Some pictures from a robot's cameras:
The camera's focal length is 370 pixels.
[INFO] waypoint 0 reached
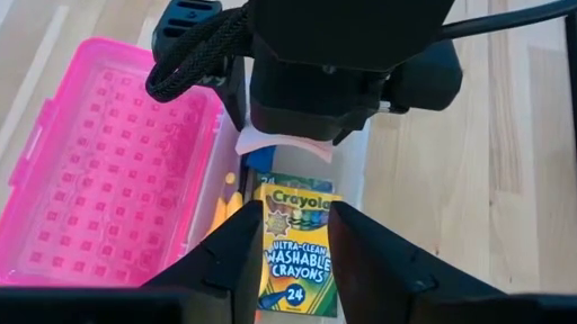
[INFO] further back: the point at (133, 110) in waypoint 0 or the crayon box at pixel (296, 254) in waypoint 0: the point at (133, 110) in waypoint 0
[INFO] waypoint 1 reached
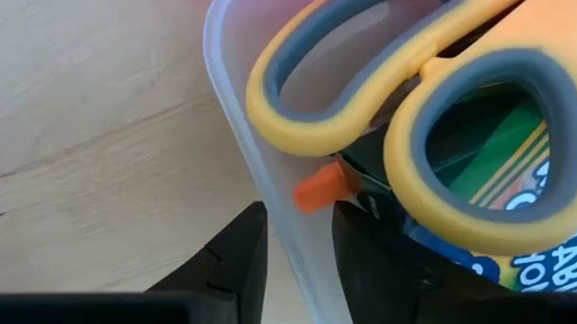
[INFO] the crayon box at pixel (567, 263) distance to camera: 0.09 m
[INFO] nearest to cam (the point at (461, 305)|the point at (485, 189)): the point at (461, 305)
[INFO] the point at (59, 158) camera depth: 0.10 m
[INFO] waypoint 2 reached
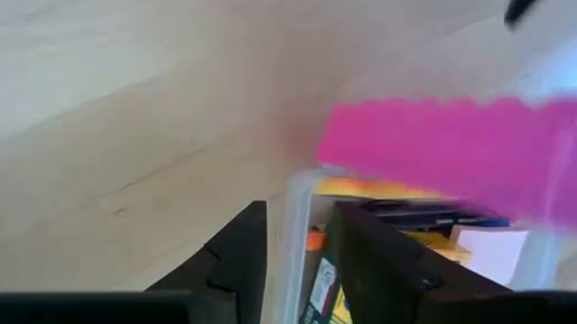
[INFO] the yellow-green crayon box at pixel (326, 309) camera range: 0.23 m
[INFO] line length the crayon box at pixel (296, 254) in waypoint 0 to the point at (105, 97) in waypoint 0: 0.22 m
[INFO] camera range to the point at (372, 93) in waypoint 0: 0.16 m
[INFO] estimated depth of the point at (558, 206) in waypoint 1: 0.07 m
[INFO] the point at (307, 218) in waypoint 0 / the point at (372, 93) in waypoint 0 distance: 0.16 m
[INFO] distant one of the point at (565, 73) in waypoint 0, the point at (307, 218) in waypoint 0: the point at (565, 73) in waypoint 0
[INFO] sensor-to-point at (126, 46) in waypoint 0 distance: 0.32 m
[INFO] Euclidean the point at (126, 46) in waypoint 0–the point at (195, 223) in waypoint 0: 0.17 m
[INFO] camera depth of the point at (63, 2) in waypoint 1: 0.09 m
